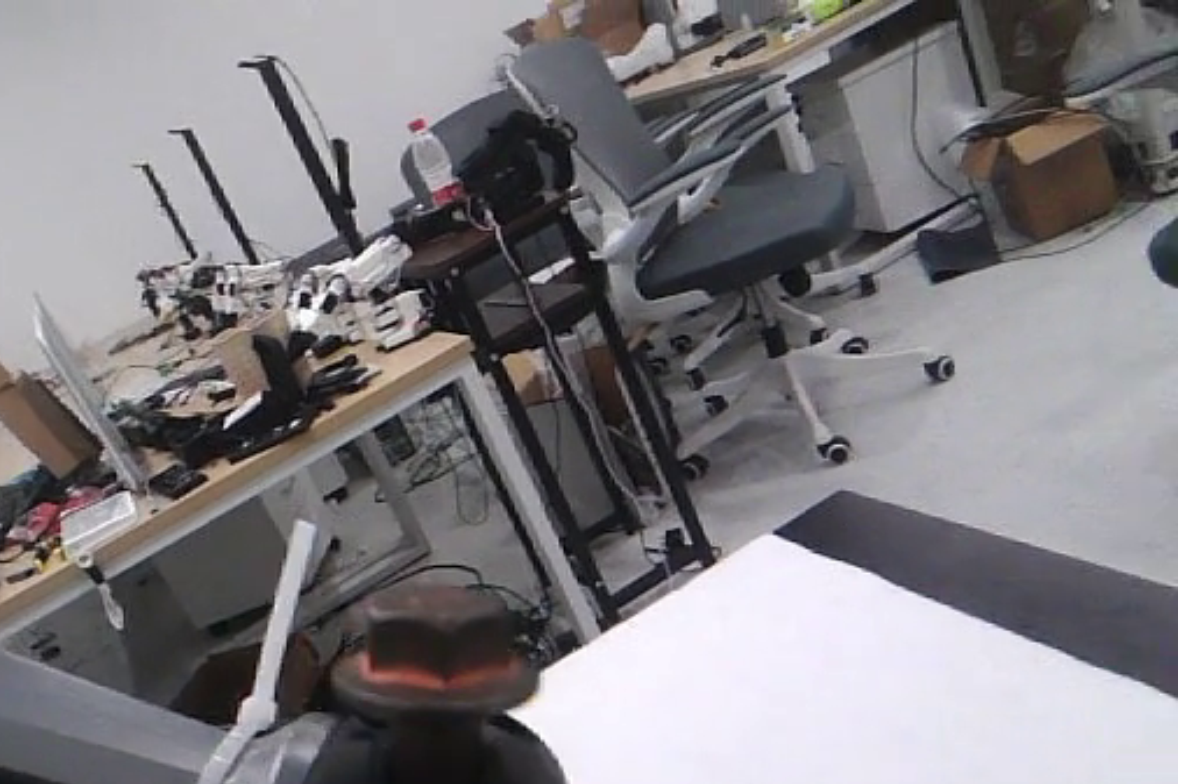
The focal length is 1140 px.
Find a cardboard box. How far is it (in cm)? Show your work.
Location: (1051, 175)
Edges: (1028, 127), (1060, 234)
Size in pixels = √((1060 - 1028)² + (234 - 127)²) = 112 px
Physical size ≈ 30.4 cm
Depth = focal length × physical size / size in pixels = 1140 × 30.4 / 112 = 309.4 cm
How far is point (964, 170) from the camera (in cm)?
333.1
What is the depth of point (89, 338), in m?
4.59
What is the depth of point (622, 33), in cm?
458.3
